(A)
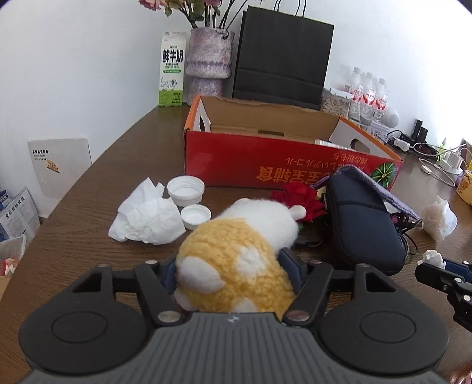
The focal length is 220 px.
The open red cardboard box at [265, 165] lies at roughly 26.2 cm from the camera.
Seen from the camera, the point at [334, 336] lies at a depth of 4.7 cm.
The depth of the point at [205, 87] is 57.4 cm.
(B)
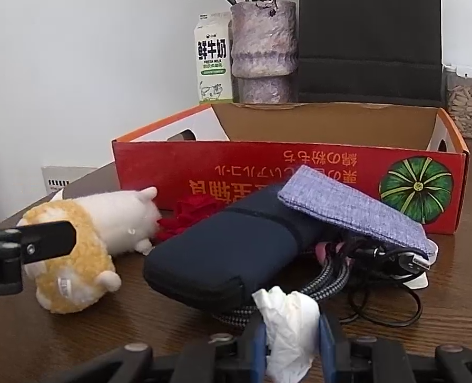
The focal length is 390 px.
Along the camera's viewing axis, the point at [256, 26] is 68.9 cm out.
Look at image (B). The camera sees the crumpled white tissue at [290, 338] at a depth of 12.6 cm.
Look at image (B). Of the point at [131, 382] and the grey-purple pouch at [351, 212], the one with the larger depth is the grey-purple pouch at [351, 212].
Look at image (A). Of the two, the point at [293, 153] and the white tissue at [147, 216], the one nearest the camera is the white tissue at [147, 216].
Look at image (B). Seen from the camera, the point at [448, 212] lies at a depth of 28.5 cm.
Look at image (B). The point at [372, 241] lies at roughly 22.1 cm from the camera.
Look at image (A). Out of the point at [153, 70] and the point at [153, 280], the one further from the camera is the point at [153, 70].
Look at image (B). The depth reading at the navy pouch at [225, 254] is 21.1 cm.
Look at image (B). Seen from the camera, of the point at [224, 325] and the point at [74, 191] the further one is the point at [74, 191].
